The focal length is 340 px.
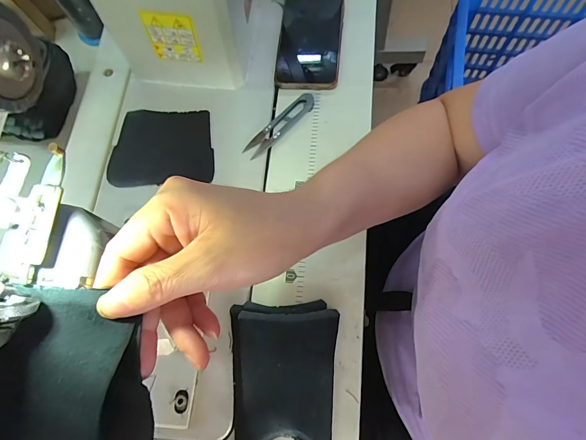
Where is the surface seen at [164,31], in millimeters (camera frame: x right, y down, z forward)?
(-126, -184, 336)

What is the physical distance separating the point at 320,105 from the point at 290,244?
0.886 feet

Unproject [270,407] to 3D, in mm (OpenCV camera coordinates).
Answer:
(-20, 169, 311)

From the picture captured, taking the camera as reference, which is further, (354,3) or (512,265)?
(354,3)

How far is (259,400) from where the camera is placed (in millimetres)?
313

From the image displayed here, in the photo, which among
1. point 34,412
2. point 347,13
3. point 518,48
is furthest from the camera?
point 518,48

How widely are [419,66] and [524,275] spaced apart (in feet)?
4.017

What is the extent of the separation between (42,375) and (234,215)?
0.114 m

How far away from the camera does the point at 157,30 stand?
0.336 metres

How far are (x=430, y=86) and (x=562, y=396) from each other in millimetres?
840

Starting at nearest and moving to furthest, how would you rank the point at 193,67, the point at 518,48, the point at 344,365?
the point at 344,365
the point at 193,67
the point at 518,48

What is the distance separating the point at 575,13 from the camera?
0.706 meters

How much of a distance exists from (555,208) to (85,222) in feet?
0.806

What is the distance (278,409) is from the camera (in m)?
0.311

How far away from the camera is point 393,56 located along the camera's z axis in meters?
1.158

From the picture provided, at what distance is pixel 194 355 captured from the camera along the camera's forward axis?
183 millimetres

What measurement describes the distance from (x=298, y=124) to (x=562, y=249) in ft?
0.942

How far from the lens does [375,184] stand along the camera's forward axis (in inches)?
9.54

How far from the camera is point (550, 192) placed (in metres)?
0.175

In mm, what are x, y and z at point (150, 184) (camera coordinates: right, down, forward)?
(-157, -39, 379)

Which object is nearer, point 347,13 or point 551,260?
point 551,260

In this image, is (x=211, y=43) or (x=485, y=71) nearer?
(x=211, y=43)

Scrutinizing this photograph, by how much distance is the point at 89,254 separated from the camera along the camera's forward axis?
182 mm
